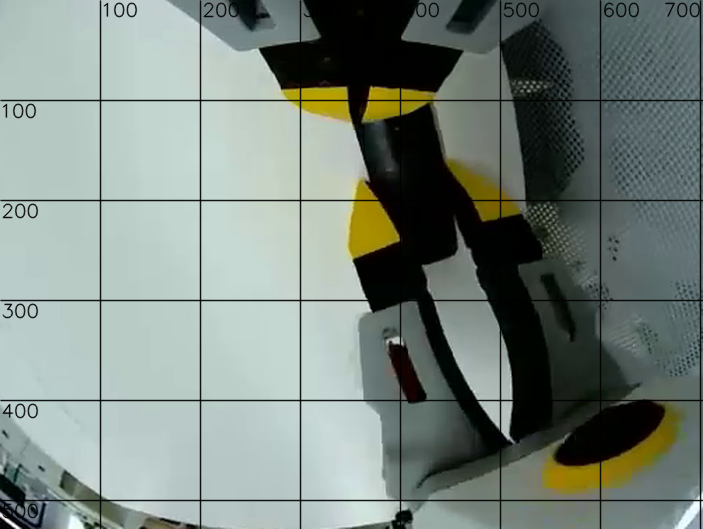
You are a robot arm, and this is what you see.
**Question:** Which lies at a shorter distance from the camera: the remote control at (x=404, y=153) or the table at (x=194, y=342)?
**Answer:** The remote control.

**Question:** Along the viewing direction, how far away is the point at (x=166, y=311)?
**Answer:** 17.3 cm.

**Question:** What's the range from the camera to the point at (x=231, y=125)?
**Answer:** 13.0 cm.

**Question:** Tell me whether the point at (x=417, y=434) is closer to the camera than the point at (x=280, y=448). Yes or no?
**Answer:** Yes.

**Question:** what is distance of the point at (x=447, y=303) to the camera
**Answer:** 19.1 cm.

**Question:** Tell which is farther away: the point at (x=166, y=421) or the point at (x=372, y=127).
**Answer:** The point at (x=166, y=421).

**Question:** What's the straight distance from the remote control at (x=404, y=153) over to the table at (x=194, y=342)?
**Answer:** 18.5 cm.

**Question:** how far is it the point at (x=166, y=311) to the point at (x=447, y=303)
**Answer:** 19.4 cm.

